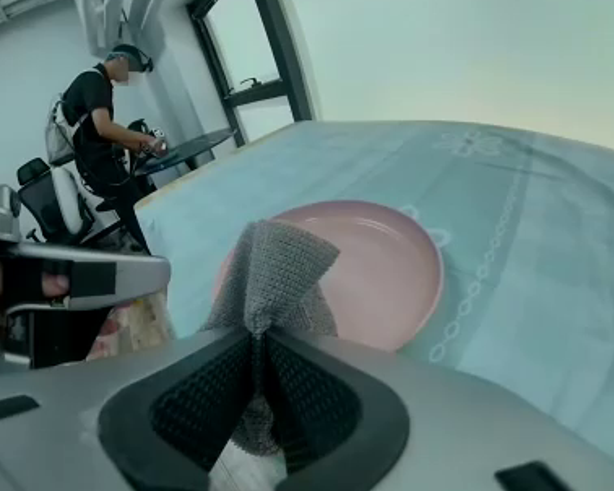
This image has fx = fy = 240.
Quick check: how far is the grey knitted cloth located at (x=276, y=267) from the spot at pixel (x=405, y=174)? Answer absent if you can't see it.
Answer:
41.3 centimeters.
